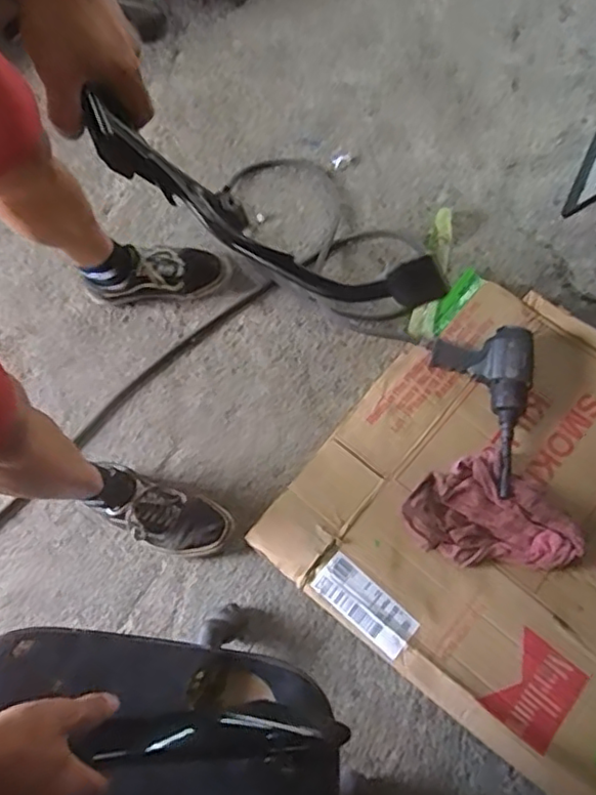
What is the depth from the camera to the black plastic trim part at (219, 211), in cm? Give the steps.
Opposite edges: (85, 121), (444, 296)
True size across the view ~ 35.3 cm
Size in pixels = sqrt((444 - 85)**2 + (296 - 121)**2) = 399 px
Focal length ~ 630 px
Depth = focal length * true size / size in pixels = 630 * 35.3 / 399 = 55.7 cm
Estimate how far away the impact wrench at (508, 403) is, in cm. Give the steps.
Opposite edges: (496, 330), (508, 498)
True size across the view ~ 30.4 cm
Size in pixels = sqrt((508 - 496)**2 + (498 - 330)**2) = 168 px
Depth = focal length * true size / size in pixels = 630 * 30.4 / 168 = 114.0 cm
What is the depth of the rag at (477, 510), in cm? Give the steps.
Opposite edges: (405, 522), (575, 523)
True size across the view ~ 28.8 cm
Size in pixels = sqrt((575 - 405)**2 + (523 - 522)**2) = 170 px
Depth = focal length * true size / size in pixels = 630 * 28.8 / 170 = 106.7 cm
